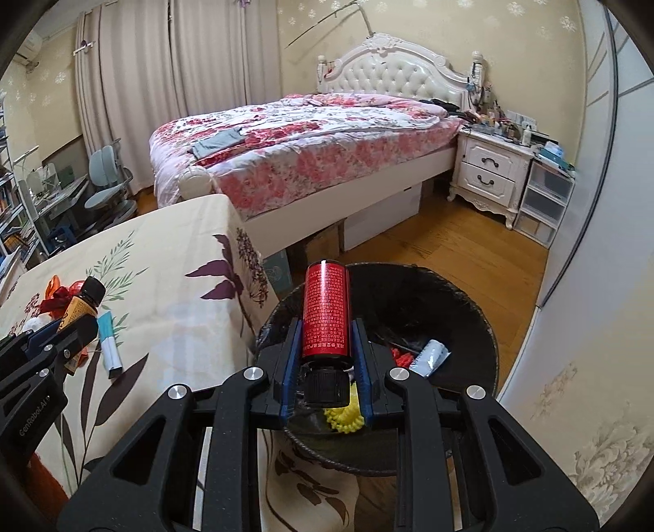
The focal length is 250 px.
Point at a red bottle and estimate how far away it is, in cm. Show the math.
Position in the image: (325, 325)
Opposite edges: (302, 333), (349, 333)
Span in the image = 349 − 302 = 47 px
Actual span ≈ 2.1 cm
Distance = focal length × actual span / span in the image = 250 × 2.1 / 47 = 11.2 cm
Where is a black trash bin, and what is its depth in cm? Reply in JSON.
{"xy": [405, 305], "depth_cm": 36.8}
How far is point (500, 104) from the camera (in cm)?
129.5
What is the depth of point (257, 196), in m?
0.741
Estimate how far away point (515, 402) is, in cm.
48.0
